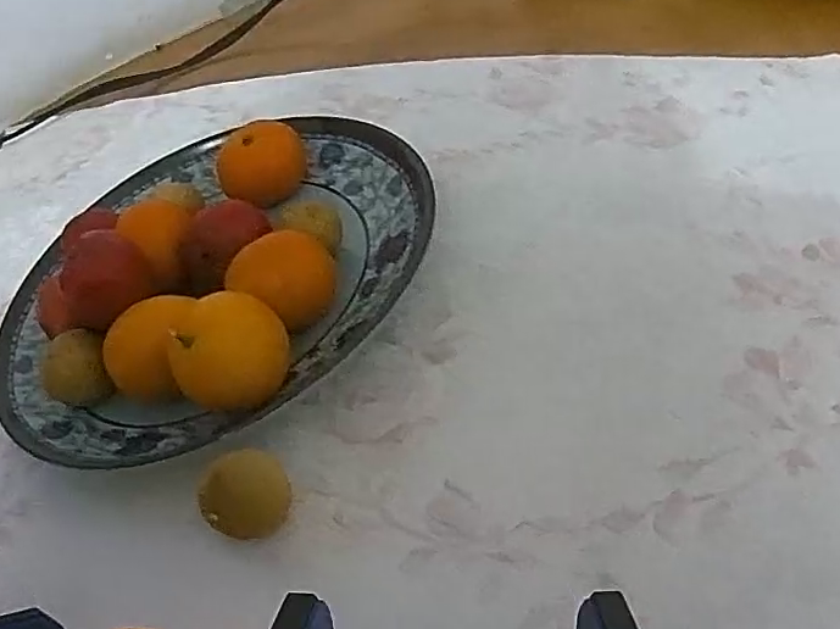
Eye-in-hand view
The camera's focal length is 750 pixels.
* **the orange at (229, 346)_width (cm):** 3.3
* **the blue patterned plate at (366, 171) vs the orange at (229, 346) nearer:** orange
